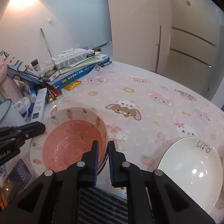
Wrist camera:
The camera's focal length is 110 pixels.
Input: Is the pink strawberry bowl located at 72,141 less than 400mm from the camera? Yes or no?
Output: yes
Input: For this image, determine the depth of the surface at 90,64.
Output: Roughly 406mm from the viewpoint.
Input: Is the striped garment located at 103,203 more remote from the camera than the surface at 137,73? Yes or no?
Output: no
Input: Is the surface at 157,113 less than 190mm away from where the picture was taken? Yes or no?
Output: no
